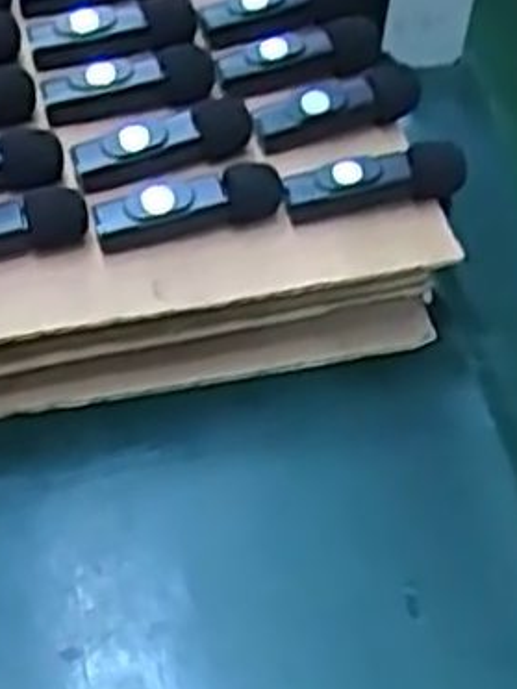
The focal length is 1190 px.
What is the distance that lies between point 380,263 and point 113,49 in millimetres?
140

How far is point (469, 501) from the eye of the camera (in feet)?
1.287

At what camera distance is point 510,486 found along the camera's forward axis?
1.305 feet

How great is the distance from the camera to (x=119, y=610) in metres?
0.368

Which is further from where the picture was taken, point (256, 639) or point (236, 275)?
point (236, 275)

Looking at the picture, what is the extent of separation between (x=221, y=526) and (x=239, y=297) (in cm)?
7.7

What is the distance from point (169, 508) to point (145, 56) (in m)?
0.179

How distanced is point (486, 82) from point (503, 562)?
0.871ft

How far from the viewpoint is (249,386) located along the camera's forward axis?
432 millimetres

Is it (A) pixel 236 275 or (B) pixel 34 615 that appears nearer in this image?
(B) pixel 34 615

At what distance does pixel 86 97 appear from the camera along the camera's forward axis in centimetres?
45.5

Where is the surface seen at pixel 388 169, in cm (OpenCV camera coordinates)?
(4.4, -5.9, 41.8)

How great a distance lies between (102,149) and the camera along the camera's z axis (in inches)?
16.78

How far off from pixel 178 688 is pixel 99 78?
23.0cm

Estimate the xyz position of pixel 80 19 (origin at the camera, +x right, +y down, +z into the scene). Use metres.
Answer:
(-0.068, -0.123, 0.479)

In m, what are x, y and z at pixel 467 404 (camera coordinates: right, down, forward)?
(0.075, 0.022, 0.424)

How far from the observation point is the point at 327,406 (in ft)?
1.399

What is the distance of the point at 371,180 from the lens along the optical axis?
419 mm

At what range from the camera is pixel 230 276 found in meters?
0.407

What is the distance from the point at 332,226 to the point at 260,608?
5.35 inches

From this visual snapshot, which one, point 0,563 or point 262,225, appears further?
point 262,225
